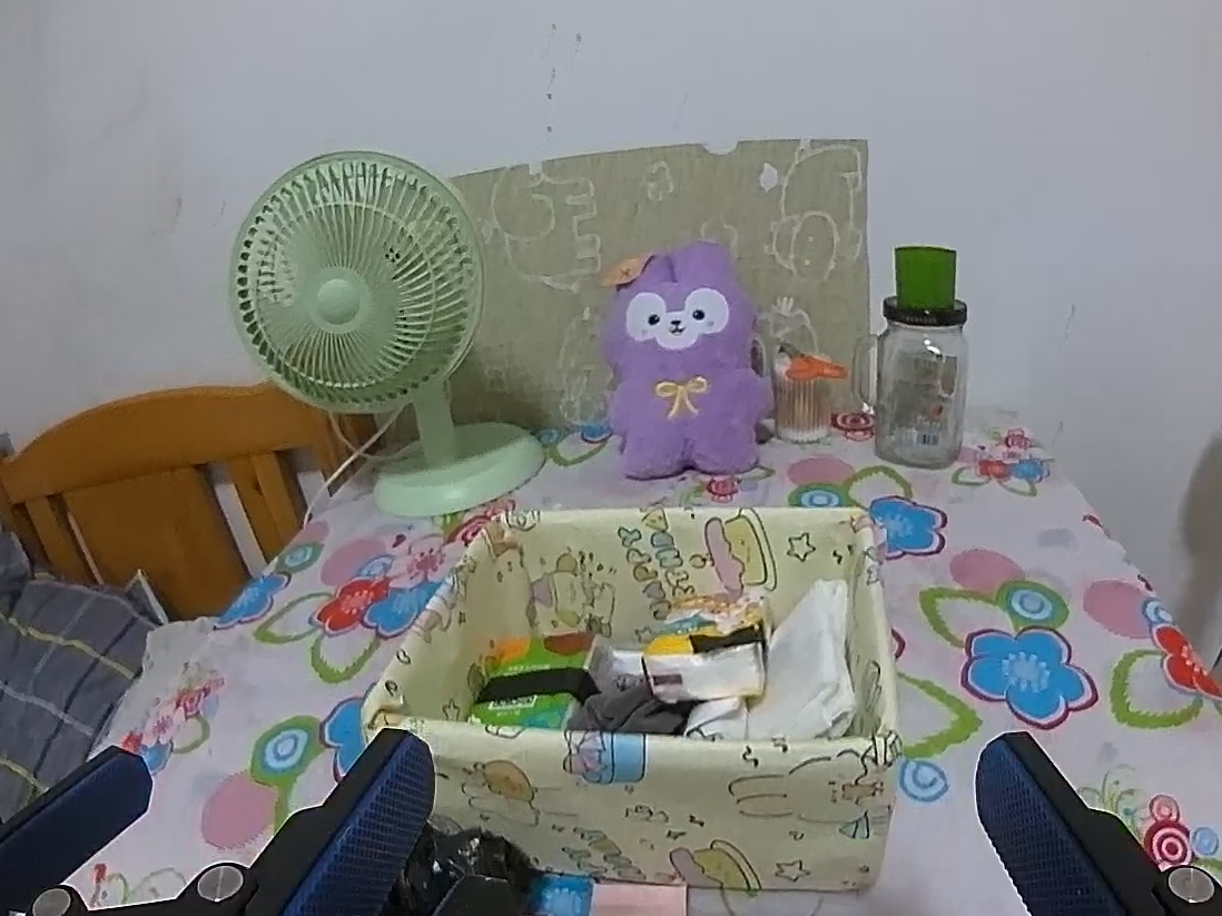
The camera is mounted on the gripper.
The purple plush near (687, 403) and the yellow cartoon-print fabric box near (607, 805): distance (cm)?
40.2
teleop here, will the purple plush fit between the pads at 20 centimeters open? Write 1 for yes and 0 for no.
1
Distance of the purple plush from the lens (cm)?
57.2
